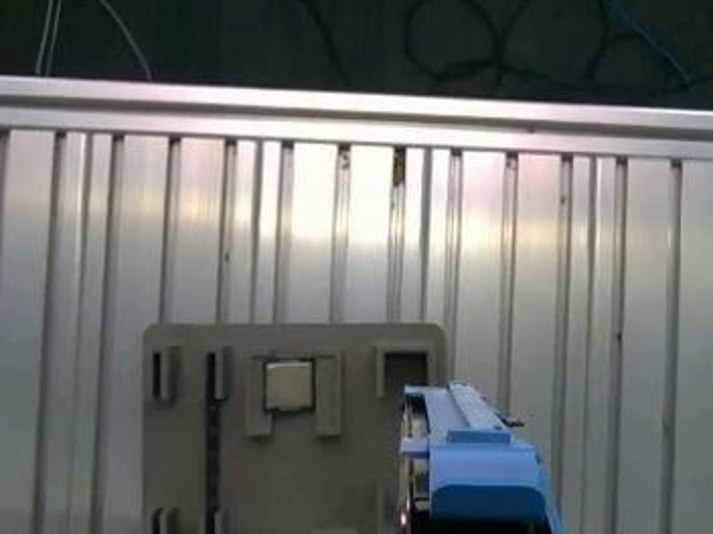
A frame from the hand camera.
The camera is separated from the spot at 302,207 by 577mm.
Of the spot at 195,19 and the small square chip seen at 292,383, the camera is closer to the small square chip seen at 292,383.
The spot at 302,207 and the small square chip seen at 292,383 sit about 124mm from each other.
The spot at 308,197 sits 577mm from the camera.
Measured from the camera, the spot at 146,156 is 583mm away.
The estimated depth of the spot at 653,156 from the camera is 569mm.
